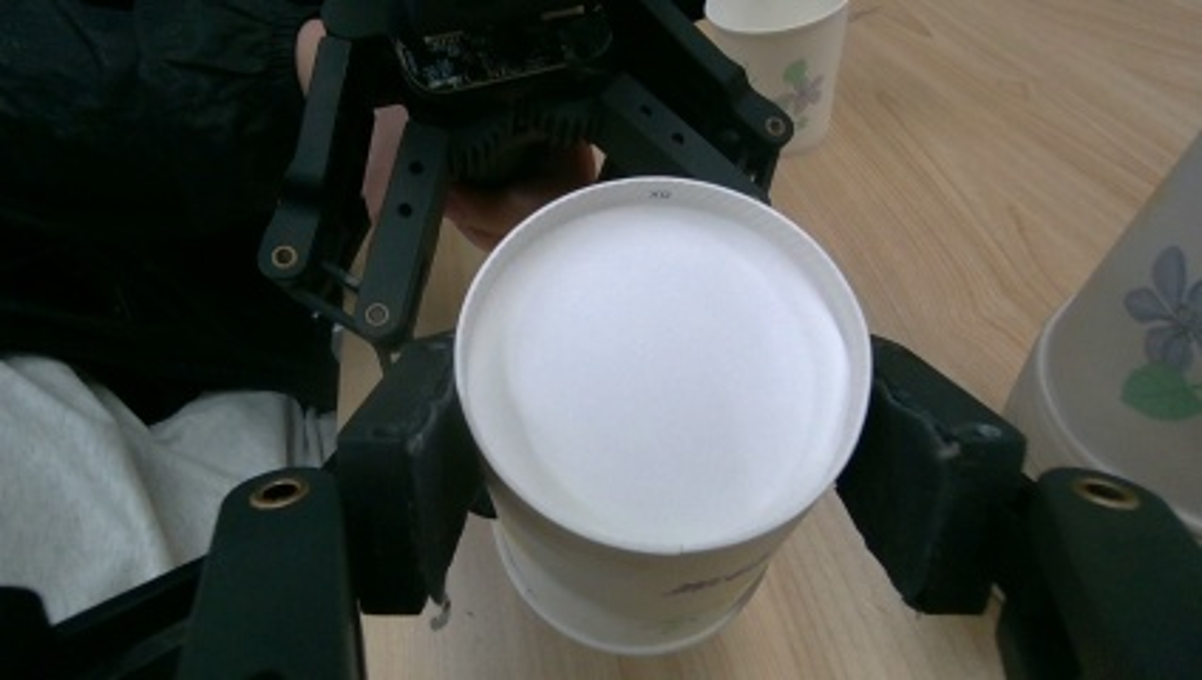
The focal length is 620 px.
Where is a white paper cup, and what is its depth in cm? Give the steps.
Pixel: (664, 361)
Opposite edges: (475, 282), (802, 516)
Span in the image = sqrt((802 - 475)**2 + (516 - 282)**2) = 402 px
Real span ~ 5.2 cm
Distance = focal length * real span / span in the image = 620 * 5.2 / 402 = 8.0 cm
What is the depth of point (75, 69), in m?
0.225
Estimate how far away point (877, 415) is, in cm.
8.0
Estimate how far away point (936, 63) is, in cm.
36.9
